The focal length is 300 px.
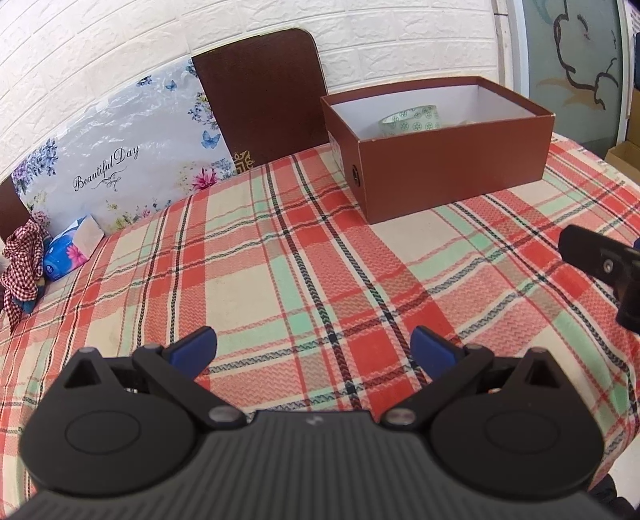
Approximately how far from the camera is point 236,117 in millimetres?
483

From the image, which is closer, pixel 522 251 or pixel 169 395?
pixel 169 395

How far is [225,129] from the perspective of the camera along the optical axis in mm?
490

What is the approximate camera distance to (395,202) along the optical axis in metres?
0.322

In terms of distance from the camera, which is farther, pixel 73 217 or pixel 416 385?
pixel 73 217

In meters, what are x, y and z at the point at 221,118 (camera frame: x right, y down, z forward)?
(-0.162, -0.250, 0.476)

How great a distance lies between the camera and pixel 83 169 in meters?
0.440

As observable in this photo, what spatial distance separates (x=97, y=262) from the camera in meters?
0.441

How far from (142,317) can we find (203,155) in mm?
326

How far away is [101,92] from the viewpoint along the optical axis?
38.7 cm

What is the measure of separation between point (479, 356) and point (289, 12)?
580mm

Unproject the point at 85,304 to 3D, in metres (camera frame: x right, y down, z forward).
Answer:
(-0.350, 0.071, 0.360)

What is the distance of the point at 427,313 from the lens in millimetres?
235

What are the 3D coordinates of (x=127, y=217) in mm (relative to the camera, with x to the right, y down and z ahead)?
(-382, -86, 528)

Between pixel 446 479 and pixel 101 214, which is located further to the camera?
pixel 101 214

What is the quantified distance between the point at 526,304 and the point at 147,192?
24.30 inches

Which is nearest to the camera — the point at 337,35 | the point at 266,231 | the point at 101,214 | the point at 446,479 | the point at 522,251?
the point at 446,479

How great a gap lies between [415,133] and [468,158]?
0.081 m

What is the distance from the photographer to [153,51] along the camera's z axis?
0.380 metres

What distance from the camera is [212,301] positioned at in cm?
30.7

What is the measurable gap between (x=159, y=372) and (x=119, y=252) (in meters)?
0.473

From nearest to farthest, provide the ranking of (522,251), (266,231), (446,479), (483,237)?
(446,479), (522,251), (483,237), (266,231)

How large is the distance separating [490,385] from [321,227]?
29.6cm
